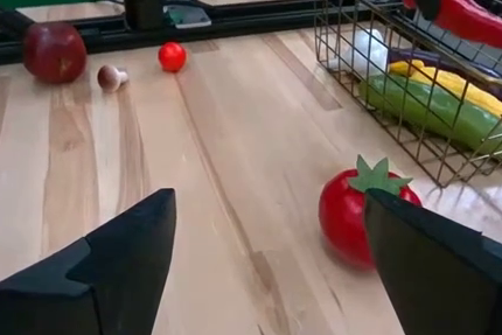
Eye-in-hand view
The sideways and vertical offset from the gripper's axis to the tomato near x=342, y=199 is 54 millimetres right and 65 millimetres down.
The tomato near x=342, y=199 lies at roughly 247 millimetres from the camera.
